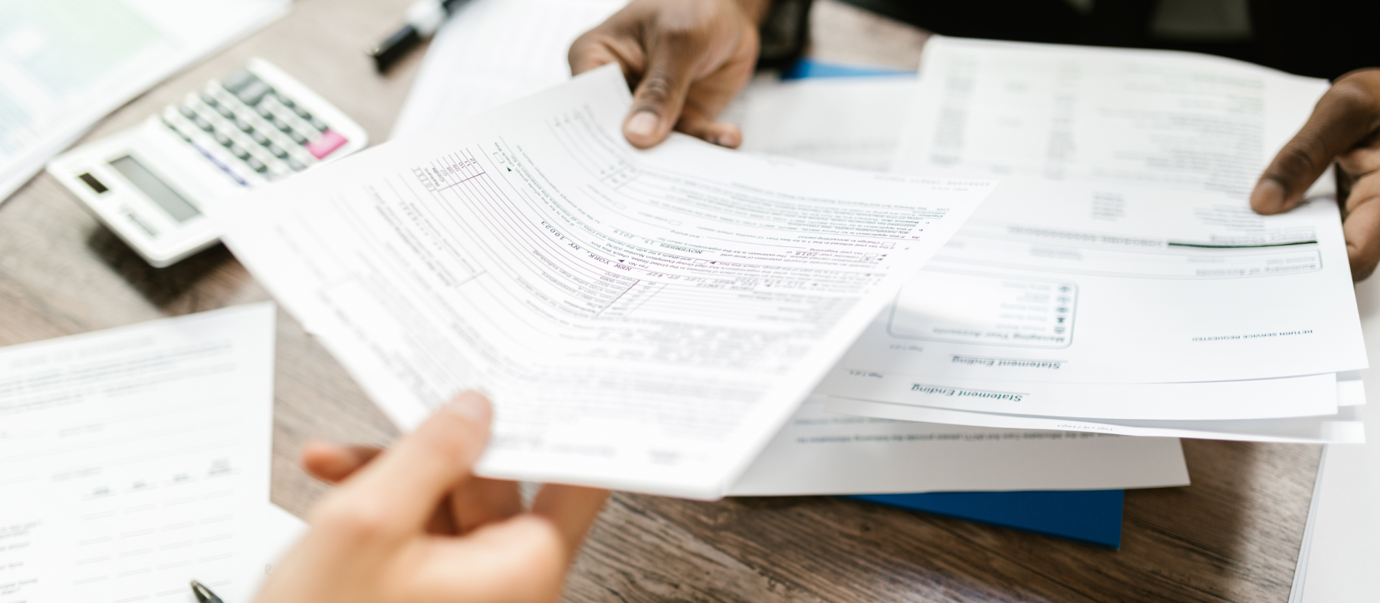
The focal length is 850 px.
The stack of paper at (x=1112, y=257) width? Around 7.7 inches.
checking depth order, the stack of paper at (x=1112, y=257) or the calculator display screen nearer the camera? The stack of paper.
